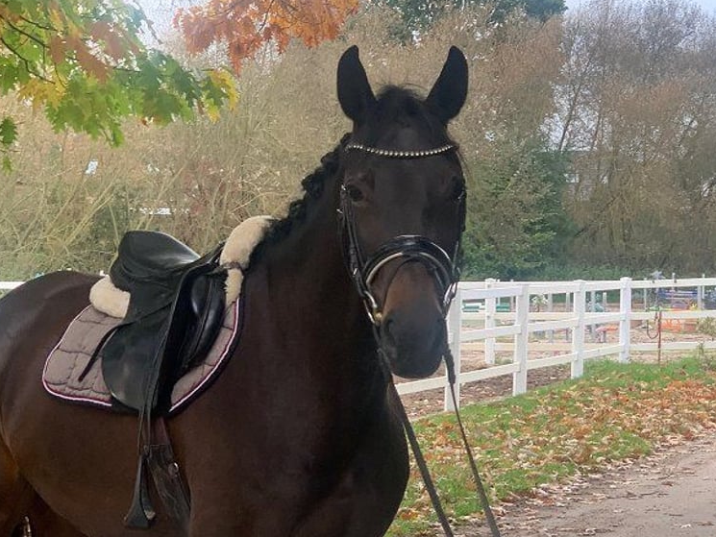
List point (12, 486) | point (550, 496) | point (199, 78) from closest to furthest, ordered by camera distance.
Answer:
point (12, 486), point (199, 78), point (550, 496)

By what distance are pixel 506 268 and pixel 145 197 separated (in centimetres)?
1473

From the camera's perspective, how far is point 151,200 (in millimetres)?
15301

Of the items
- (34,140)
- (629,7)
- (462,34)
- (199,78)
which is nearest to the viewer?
(199,78)

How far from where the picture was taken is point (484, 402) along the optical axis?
10.5 meters

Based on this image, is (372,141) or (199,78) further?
(199,78)

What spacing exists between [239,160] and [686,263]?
18.9 metres

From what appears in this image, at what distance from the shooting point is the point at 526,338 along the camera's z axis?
441 inches

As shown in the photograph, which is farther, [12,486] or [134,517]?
[12,486]

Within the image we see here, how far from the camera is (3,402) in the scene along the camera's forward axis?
126 inches

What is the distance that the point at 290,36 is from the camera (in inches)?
228

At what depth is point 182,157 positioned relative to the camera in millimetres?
15315

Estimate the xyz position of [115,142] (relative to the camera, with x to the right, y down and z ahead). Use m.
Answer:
(-1.42, -0.74, 5.03)

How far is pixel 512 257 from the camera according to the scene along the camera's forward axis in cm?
2692

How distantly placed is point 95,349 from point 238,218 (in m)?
12.7

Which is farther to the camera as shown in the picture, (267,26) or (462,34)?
(462,34)

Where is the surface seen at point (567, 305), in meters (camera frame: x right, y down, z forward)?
(5.18, 0.90, 21.29)

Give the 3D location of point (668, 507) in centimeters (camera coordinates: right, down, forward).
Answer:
(231, 178, 640)

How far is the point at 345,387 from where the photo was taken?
242cm

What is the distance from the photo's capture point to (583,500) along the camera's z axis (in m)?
6.59

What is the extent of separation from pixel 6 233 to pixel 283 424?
474 inches

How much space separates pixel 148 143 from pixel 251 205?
2.07 meters

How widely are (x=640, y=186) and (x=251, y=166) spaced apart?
1658 centimetres
